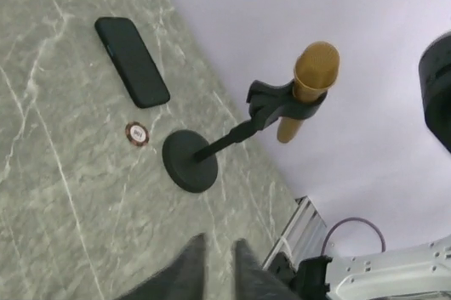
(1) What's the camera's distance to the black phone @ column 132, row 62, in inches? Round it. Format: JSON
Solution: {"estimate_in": 23}
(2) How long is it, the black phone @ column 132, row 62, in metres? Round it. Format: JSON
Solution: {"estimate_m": 0.15}
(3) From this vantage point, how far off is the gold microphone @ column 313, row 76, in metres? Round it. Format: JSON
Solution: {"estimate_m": 0.39}
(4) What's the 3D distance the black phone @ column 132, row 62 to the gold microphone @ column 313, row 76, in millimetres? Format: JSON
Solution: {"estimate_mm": 321}
